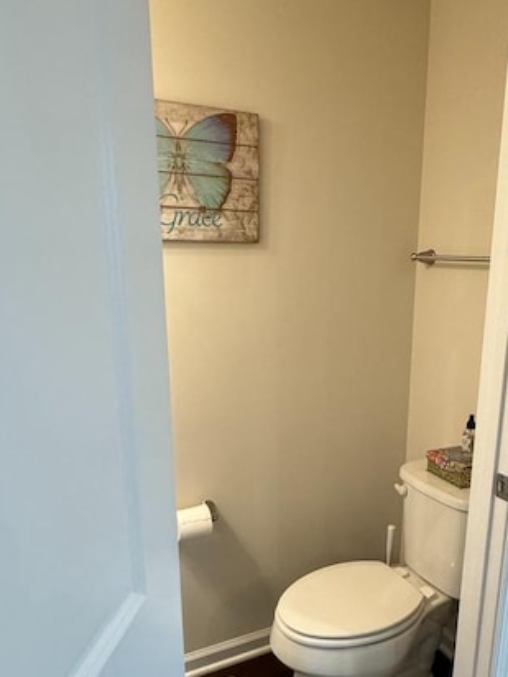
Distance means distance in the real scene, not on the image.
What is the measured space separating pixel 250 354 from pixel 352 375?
41cm

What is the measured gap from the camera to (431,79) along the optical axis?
194 cm

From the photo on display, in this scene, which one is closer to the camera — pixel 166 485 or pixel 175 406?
pixel 166 485

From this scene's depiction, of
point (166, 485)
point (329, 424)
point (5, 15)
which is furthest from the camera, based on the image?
point (329, 424)

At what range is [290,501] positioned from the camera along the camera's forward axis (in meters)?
1.96

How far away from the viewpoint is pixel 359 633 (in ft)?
4.50

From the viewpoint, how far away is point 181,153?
5.52ft

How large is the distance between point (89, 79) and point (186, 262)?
3.80 ft

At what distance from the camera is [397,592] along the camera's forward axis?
1529mm

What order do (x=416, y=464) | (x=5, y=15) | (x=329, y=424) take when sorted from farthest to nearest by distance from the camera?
(x=329, y=424) > (x=416, y=464) > (x=5, y=15)

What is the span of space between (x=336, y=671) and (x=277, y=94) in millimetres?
1685

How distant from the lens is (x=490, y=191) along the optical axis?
169 cm

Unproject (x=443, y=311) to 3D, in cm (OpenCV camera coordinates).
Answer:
(68, -9, 192)

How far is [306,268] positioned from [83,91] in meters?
1.36

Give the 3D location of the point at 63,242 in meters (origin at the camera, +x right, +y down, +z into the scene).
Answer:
(-0.16, -0.08, 0.53)

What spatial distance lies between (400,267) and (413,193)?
26cm

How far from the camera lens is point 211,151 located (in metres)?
1.71

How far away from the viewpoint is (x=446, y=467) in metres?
1.54

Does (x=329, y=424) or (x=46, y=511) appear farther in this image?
(x=329, y=424)

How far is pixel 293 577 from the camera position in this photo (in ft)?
6.55

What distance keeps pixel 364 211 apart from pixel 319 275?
275 millimetres

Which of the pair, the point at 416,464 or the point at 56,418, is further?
the point at 416,464

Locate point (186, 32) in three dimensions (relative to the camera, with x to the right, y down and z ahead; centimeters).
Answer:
(-17, -83, 168)
